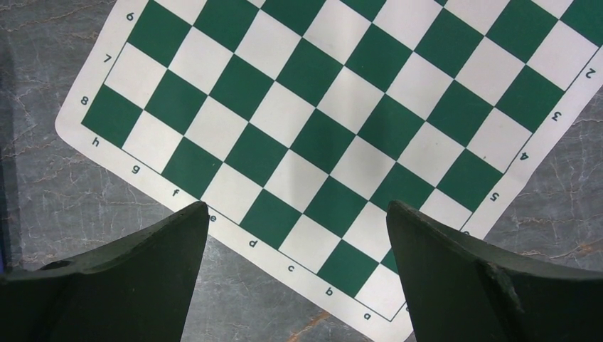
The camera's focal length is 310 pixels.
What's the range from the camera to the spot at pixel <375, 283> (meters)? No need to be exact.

about 0.25 metres

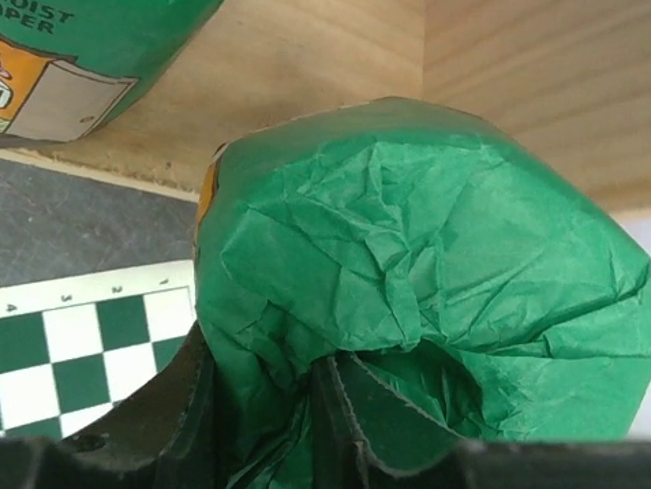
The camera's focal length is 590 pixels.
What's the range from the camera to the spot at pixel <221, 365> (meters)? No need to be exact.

about 0.11 metres

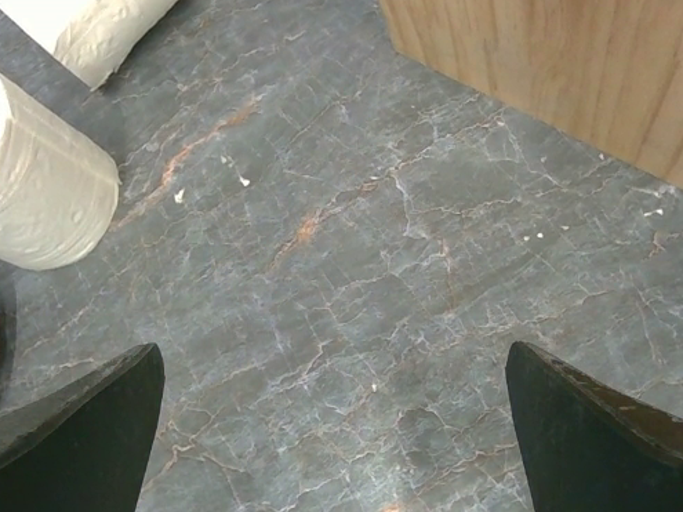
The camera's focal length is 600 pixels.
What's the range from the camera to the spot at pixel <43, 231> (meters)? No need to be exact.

about 0.37 metres

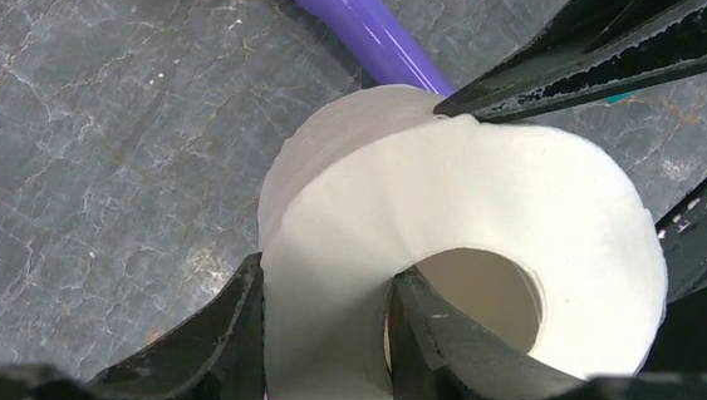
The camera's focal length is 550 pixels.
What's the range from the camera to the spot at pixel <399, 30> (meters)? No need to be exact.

about 0.33 metres

